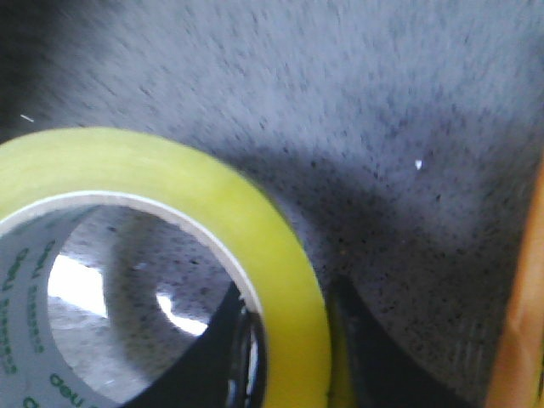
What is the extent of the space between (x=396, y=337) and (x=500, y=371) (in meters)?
0.063

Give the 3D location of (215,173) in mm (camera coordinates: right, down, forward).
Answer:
(-14, -5, 97)

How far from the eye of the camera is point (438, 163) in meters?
0.189

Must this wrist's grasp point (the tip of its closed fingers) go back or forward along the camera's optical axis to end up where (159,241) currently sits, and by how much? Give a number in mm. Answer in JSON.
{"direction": "forward", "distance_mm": 68}

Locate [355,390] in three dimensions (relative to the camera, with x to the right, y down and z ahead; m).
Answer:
(0.014, 0.033, 0.071)

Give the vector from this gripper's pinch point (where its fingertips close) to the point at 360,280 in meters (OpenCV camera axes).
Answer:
(0.037, 0.006, 0.066)

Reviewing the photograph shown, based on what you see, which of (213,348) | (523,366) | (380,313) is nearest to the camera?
(213,348)

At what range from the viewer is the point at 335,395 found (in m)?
0.092

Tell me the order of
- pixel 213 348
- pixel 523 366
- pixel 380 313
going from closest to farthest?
pixel 213 348
pixel 523 366
pixel 380 313

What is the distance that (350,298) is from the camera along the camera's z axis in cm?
9.8

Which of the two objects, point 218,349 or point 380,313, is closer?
point 218,349

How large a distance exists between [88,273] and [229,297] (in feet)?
0.356

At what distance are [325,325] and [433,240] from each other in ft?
0.342

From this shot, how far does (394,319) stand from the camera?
181 millimetres

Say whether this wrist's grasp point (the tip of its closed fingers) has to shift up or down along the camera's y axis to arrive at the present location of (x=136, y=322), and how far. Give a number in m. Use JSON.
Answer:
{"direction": "down", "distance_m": 0.024}

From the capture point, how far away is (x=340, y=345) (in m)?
0.087

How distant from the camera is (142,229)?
18.5 centimetres

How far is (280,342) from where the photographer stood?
0.308 ft

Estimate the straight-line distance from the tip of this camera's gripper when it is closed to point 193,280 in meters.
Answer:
0.075

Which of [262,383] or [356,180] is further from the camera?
[356,180]

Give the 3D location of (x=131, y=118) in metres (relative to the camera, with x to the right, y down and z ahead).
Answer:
(-0.066, -0.035, 0.191)

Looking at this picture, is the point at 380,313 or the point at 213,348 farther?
the point at 380,313

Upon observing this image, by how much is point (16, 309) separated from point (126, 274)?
0.063 metres

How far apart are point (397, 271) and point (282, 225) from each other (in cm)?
10.3

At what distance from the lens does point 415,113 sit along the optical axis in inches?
7.52

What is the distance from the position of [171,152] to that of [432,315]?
0.456 feet

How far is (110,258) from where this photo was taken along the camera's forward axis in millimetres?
184
